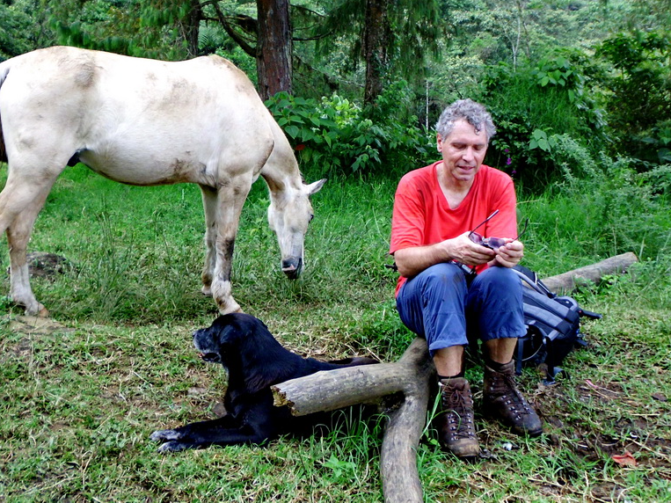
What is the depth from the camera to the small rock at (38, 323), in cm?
419.5
